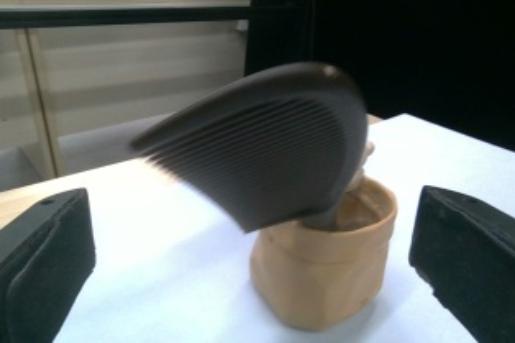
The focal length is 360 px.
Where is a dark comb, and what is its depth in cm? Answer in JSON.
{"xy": [263, 143], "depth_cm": 8.7}
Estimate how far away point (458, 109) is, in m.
0.931
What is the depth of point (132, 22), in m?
0.935
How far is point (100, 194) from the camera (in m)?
0.357
